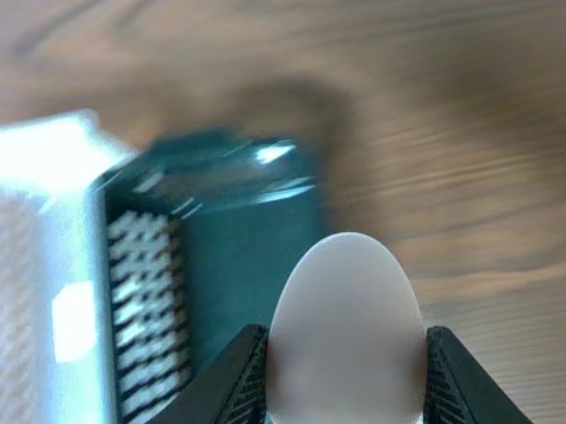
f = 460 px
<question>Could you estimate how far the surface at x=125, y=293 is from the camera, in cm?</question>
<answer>27.3</answer>
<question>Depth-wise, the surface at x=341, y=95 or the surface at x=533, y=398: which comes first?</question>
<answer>surface at x=533, y=398</answer>
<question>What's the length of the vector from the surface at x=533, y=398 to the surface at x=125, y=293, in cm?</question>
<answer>25.4</answer>
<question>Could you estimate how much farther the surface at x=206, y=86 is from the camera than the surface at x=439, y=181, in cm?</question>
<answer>5.5</answer>
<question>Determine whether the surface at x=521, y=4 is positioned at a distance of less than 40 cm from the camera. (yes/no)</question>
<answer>Yes.</answer>
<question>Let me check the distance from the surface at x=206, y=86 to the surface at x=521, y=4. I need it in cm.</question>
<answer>23.7</answer>
